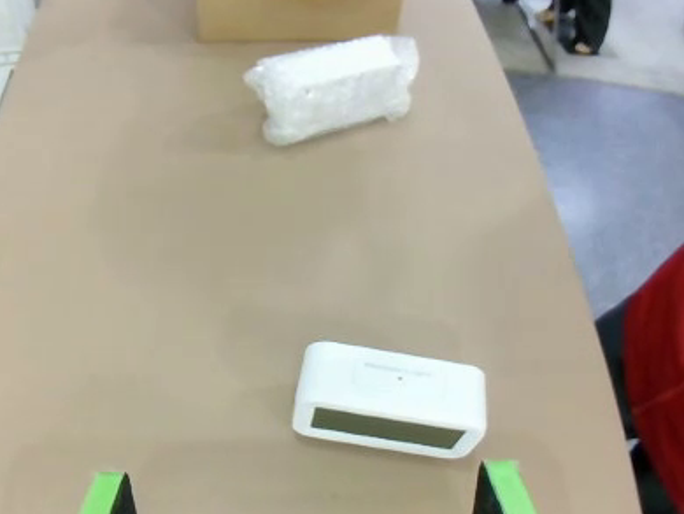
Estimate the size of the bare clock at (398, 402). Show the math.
Real span ≈ 13.5 cm
Edge pixels: (296, 386), (487, 416)
Span in the image = sqrt((487 - 296)^2 + (416 - 386)^2) = 193 px
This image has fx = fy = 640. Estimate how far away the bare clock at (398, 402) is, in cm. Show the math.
Depth = focal length * real span / span in the image = 640 * 13.5 / 193 = 44.8 cm
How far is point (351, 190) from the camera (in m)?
0.615
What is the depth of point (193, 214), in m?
0.588
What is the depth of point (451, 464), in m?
0.480
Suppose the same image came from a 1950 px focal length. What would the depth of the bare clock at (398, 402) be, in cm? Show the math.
Depth = focal length * real span / span in the image = 1950 * 13.5 / 193 = 136.4 cm
